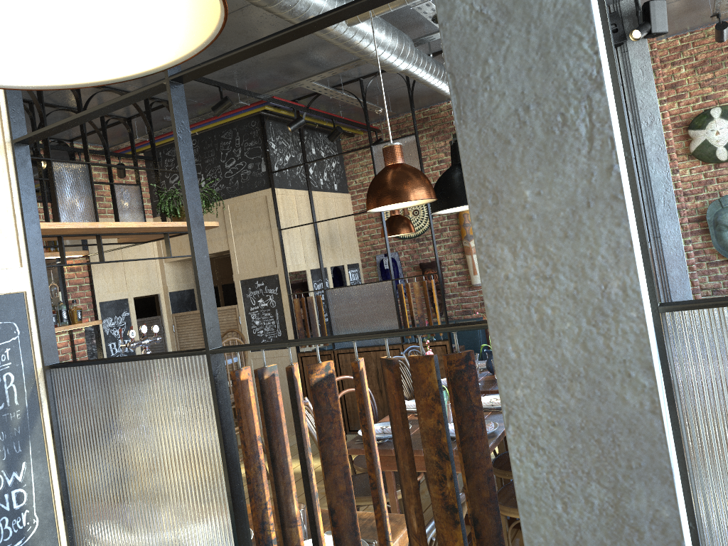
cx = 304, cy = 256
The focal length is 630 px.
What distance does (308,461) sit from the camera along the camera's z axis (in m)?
1.38

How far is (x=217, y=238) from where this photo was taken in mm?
6786

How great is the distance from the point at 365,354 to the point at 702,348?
501 centimetres

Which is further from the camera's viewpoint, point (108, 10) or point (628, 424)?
point (628, 424)

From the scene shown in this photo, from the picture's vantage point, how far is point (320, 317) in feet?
20.3

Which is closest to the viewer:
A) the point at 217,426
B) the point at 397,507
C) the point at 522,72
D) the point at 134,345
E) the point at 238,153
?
the point at 522,72

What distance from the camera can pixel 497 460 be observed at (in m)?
3.32

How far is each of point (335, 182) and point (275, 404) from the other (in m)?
6.36

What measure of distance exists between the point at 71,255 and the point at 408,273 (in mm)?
3815

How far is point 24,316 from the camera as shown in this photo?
1.80 meters

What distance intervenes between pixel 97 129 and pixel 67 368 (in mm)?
4266

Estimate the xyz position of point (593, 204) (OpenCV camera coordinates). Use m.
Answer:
(0.43, -0.08, 0.93)

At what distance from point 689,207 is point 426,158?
272 cm

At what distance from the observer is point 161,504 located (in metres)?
1.61

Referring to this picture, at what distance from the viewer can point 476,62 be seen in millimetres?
1004

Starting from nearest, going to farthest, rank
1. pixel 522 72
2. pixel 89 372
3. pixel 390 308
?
pixel 522 72 < pixel 89 372 < pixel 390 308

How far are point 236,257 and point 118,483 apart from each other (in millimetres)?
5013

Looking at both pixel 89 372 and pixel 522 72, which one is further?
pixel 89 372

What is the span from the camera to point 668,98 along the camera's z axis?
19.9 ft

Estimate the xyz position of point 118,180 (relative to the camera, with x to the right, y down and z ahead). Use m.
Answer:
(-2.05, -0.84, 6.91)

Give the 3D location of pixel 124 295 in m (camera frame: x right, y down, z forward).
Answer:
(-1.93, 0.41, 6.72)

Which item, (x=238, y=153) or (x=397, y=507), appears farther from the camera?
(x=238, y=153)

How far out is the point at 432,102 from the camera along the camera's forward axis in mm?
7150
